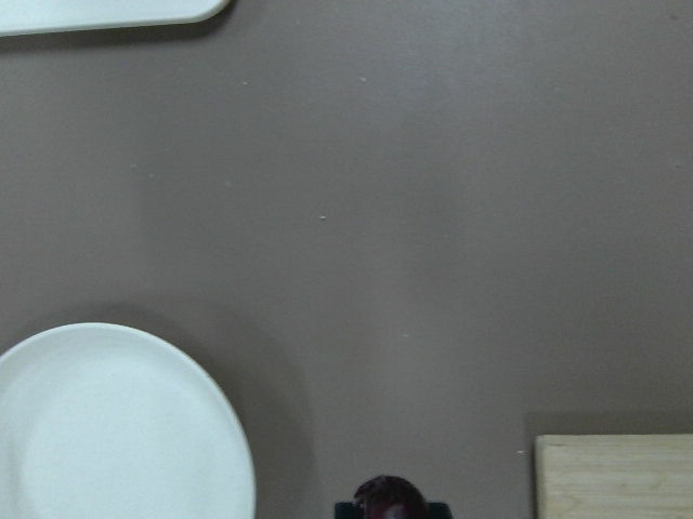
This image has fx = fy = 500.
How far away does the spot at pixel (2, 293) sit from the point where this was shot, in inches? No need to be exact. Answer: roughly 13 inches
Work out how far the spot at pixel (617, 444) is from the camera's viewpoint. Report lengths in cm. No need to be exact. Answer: roughly 29 centimetres
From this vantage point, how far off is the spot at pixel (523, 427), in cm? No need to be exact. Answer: roughly 31 centimetres
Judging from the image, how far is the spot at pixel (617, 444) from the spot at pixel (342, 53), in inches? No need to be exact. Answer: roughly 11 inches
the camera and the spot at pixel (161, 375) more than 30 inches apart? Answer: nope
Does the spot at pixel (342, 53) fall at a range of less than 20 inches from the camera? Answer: yep
